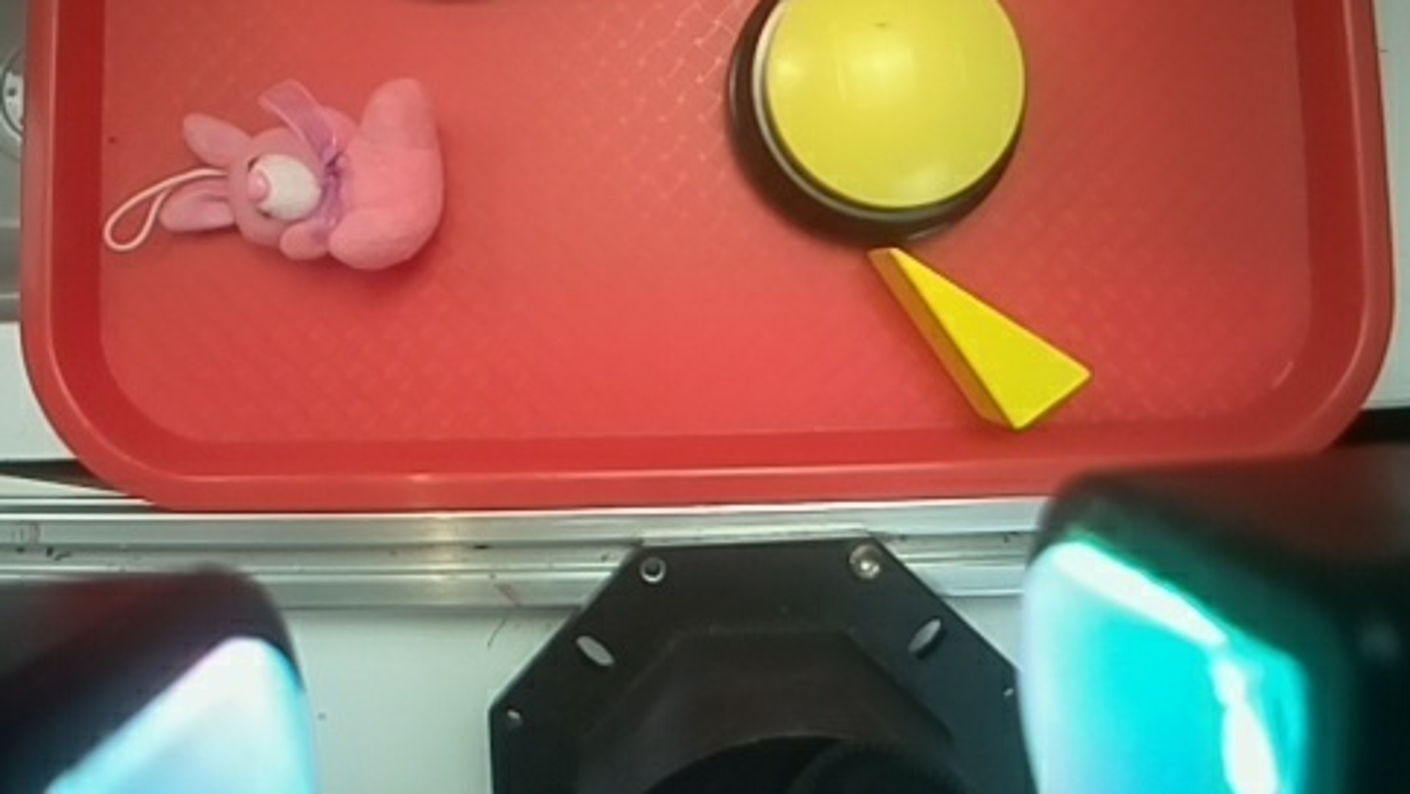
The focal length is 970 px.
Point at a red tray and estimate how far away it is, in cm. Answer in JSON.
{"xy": [661, 418], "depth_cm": 28.7}
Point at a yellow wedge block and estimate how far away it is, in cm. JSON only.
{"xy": [979, 342], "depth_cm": 27.3}
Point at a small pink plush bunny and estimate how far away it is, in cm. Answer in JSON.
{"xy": [319, 176], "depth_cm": 26.0}
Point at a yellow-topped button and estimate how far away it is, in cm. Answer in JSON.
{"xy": [885, 89], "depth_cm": 25.8}
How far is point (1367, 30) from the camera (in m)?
0.281
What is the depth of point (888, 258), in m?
0.278
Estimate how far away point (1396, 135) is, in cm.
29.3
